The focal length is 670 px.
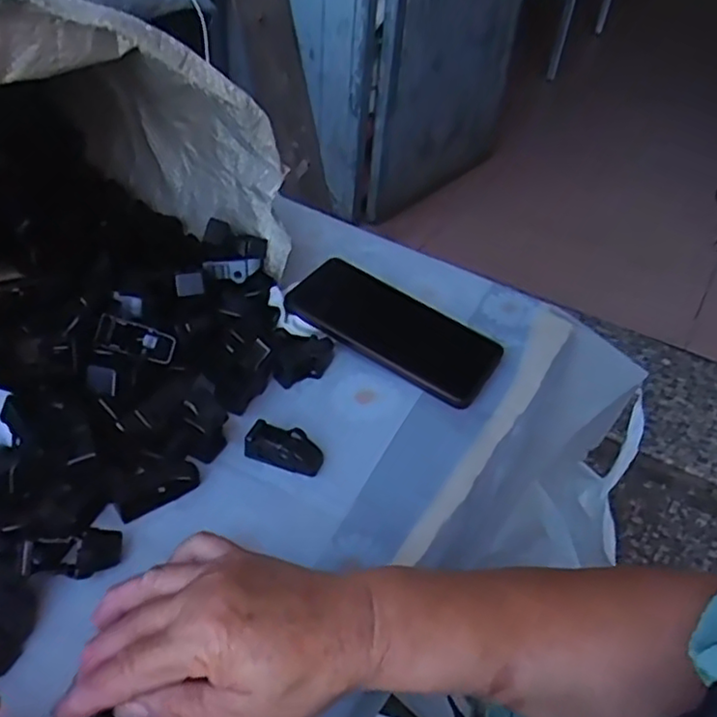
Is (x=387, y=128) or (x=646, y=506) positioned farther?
(x=387, y=128)

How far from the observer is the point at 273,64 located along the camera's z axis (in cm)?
136.0

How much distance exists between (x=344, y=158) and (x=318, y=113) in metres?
0.11

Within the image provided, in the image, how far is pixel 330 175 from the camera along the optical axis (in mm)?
1499

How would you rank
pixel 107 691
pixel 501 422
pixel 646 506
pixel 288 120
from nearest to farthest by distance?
1. pixel 107 691
2. pixel 501 422
3. pixel 646 506
4. pixel 288 120

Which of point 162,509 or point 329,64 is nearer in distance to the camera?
point 162,509

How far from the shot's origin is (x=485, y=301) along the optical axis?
0.58 metres

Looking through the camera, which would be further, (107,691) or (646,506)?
(646,506)

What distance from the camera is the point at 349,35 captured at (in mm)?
1325

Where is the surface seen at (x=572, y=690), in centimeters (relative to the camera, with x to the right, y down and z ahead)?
(9.9, 15.3, 30.8)

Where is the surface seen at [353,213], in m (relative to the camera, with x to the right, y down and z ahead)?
(-0.012, -0.338, 1.551)

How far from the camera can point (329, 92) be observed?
1.40 metres

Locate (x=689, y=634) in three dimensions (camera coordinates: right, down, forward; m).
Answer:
(0.153, 0.127, 0.308)

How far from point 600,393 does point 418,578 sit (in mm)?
320

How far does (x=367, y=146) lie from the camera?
1.48 m

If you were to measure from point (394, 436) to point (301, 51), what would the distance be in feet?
3.80

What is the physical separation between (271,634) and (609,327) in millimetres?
1234

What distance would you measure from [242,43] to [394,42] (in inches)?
12.11

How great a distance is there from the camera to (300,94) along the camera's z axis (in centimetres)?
141.3

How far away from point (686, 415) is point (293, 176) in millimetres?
944

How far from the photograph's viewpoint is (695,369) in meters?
1.26

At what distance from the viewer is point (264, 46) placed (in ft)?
4.38

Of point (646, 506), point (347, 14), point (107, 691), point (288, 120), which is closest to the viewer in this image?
point (107, 691)
